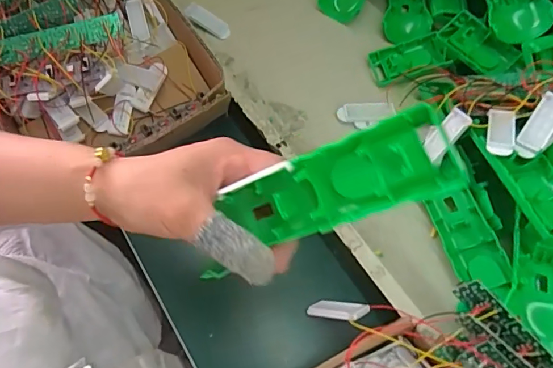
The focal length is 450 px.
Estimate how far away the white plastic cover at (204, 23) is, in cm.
52.7
